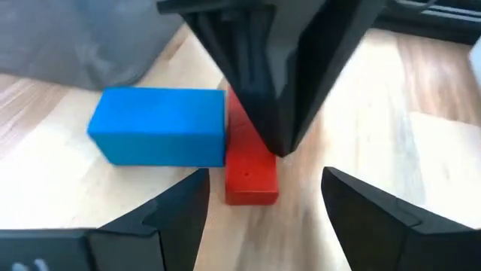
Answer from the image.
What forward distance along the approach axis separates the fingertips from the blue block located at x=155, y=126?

Still 0.8 cm.

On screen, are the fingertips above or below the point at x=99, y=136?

The fingertips appear below the point at x=99, y=136 in the image.

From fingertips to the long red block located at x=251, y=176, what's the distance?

I estimate 0.8 cm.

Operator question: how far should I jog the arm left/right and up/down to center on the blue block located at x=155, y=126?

Jog 5.0 cm left and 2.1 cm up.

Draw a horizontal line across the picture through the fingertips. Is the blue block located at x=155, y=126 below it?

No.

